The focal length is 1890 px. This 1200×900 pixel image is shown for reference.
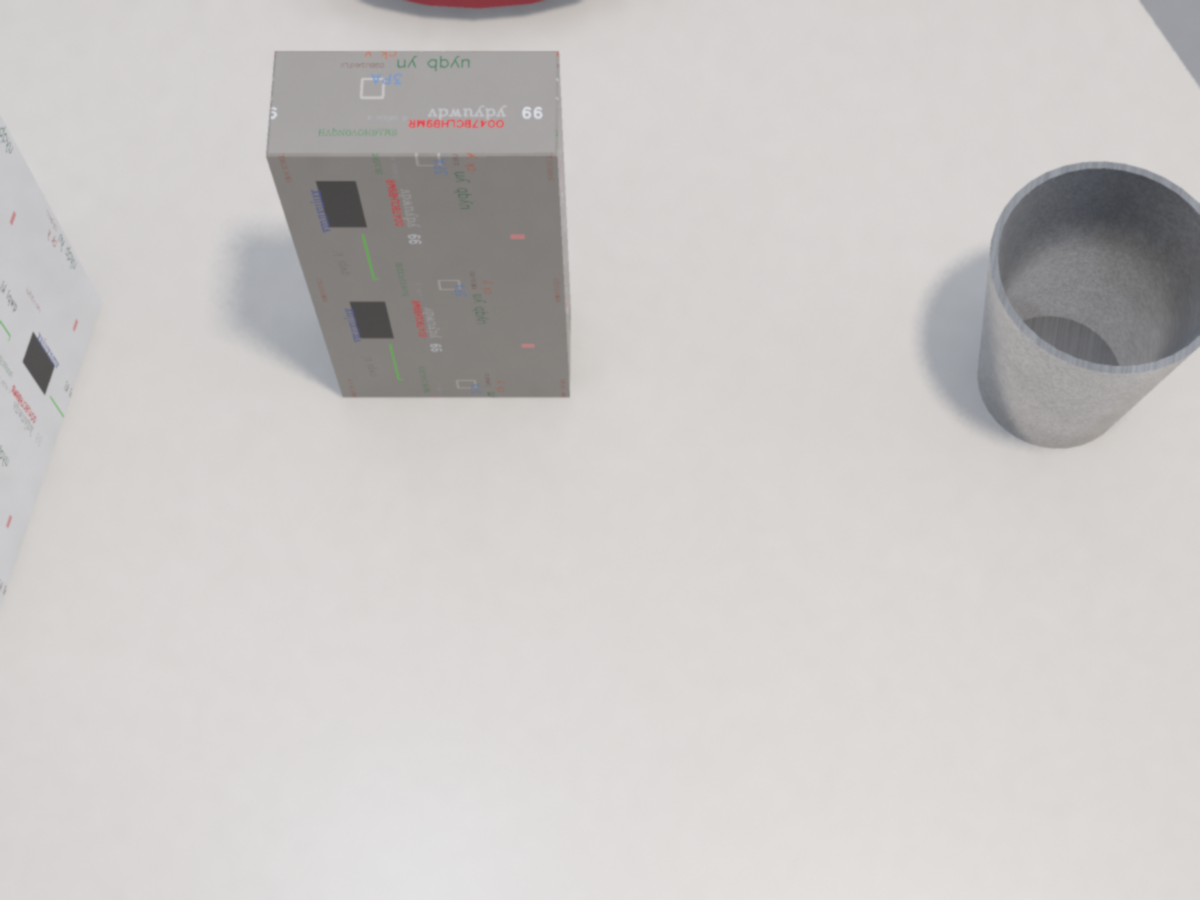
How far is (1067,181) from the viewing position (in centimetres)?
70.9

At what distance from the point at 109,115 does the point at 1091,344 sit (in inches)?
17.12

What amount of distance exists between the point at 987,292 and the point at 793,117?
162 millimetres

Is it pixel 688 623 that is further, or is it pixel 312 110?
pixel 688 623

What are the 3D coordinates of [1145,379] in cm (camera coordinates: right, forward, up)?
(19.7, 68.3, 2.5)

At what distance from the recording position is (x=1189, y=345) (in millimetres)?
676

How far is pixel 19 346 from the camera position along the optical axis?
71.7cm

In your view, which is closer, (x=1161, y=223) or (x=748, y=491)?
(x=1161, y=223)

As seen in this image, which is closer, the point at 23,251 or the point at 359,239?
the point at 359,239

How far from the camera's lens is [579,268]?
2.631ft

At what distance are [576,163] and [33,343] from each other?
9.55 inches

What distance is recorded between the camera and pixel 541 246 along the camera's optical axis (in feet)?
2.17

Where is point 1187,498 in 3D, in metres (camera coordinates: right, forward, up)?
(0.236, 0.760, -0.019)

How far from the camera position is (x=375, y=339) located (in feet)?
2.39

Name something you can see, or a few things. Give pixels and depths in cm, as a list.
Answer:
- cup (1088, 299): 77.2 cm

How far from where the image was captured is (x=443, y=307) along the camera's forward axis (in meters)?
0.70

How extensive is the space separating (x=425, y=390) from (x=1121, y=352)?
285mm

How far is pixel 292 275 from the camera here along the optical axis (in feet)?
2.63
